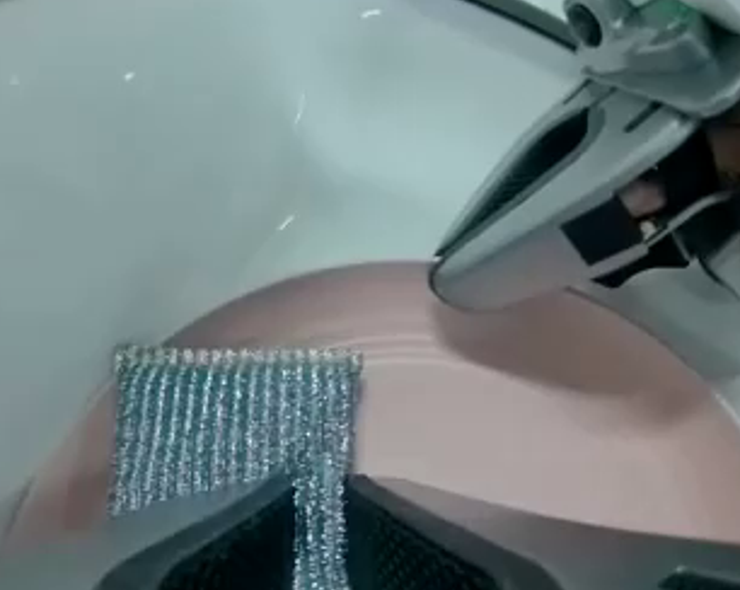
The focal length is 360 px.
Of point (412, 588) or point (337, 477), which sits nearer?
point (412, 588)

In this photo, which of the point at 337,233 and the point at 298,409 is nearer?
the point at 298,409

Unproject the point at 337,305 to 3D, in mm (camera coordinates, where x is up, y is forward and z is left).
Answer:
(-4, 148, 13)

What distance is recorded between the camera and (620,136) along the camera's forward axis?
9.7cm

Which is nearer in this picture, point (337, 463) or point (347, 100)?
point (337, 463)

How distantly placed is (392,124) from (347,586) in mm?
216

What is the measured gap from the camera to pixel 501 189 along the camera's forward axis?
0.138 metres

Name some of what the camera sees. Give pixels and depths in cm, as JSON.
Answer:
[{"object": "scrubber", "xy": [238, 426], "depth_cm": 11.8}]

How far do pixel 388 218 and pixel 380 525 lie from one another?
147mm

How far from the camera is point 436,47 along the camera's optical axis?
0.185 metres

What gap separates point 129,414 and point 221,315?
0.169 ft

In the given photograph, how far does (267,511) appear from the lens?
0.298 ft

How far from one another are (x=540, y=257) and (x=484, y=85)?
0.131 meters

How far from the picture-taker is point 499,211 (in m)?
0.127

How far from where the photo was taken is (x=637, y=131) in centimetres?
9.3

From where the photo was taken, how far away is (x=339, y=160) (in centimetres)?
19.3

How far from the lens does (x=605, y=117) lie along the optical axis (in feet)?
0.354

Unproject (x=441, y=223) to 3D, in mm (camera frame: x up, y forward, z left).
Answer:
(38, 196, -39)
